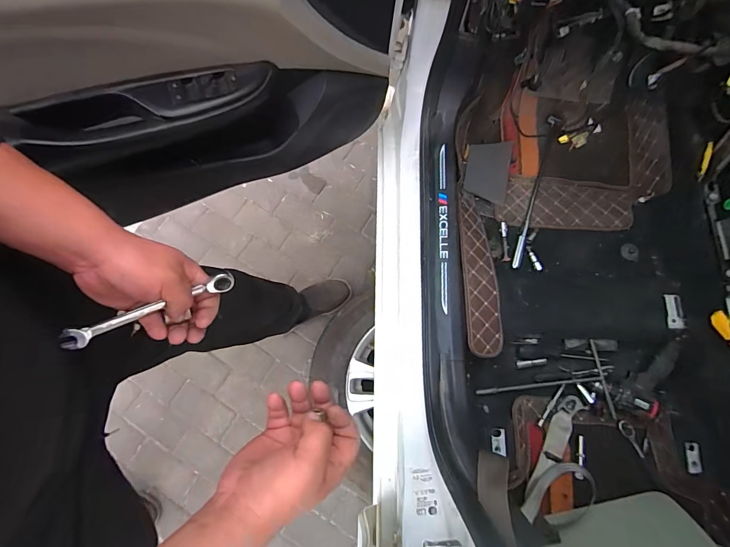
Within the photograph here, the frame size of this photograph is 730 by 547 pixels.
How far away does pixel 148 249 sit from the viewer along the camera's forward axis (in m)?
0.379

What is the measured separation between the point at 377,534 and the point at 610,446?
0.553 meters

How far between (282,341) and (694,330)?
3.551ft

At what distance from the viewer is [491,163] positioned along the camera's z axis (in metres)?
1.018

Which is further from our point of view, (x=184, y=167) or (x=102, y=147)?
(x=184, y=167)

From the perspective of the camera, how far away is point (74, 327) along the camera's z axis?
39.4 cm

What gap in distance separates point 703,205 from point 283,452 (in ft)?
3.534

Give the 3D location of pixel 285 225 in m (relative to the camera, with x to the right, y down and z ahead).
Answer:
(-0.277, -0.166, 1.286)

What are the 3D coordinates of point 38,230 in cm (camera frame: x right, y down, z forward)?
(-29.6, -3.9, 33.4)

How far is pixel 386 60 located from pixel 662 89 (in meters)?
0.743

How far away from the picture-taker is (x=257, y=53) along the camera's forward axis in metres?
0.588

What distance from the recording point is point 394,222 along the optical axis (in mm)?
1028

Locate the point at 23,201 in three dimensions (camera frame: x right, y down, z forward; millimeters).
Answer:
(-300, -64, 325)

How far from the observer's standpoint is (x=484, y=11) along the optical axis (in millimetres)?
663

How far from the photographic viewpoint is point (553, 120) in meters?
1.060

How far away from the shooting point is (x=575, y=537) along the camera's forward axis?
2.506 ft

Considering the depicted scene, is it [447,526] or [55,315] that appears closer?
[55,315]

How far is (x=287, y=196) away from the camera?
1303 millimetres

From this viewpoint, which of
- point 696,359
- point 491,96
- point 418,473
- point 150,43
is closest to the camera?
point 150,43

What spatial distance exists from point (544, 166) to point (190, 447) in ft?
4.390

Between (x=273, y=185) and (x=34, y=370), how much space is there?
1047 mm

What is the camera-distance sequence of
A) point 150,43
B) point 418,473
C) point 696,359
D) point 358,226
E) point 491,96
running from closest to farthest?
1. point 150,43
2. point 418,473
3. point 696,359
4. point 491,96
5. point 358,226
